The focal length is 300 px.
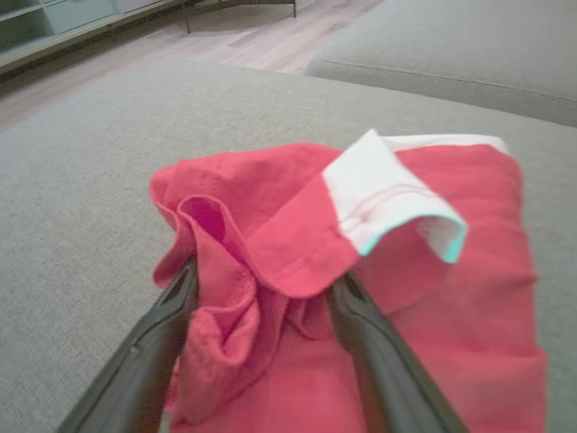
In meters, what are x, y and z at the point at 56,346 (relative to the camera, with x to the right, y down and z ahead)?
(-0.128, 0.071, 0.145)

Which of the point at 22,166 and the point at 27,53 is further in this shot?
the point at 27,53

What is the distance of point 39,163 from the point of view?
27.1 cm

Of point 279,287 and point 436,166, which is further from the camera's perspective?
point 436,166

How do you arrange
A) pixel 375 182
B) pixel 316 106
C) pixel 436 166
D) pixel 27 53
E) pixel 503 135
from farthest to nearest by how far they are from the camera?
1. pixel 27 53
2. pixel 316 106
3. pixel 503 135
4. pixel 436 166
5. pixel 375 182

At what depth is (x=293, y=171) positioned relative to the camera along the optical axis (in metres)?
0.141

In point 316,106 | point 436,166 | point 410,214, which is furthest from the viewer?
point 316,106

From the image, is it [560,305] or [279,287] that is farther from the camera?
[560,305]

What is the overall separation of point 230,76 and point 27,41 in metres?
1.976

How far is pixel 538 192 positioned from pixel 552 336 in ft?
0.336

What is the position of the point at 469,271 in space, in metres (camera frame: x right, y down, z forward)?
(0.061, 0.019, 0.104)

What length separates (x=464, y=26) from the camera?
0.509 metres

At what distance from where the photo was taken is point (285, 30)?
1.874m

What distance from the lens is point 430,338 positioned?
0.097 m

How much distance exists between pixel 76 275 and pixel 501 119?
359 mm

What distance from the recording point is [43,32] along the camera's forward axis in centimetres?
159.4

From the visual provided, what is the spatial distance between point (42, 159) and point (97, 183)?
0.100m

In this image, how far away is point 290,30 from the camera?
1864 millimetres

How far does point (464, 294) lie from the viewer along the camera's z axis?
0.101m

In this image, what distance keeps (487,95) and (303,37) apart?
156.4cm

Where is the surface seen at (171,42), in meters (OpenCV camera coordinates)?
(-0.746, -1.110, 1.900)

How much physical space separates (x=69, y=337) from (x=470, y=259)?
0.195 metres

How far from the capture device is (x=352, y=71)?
0.511m
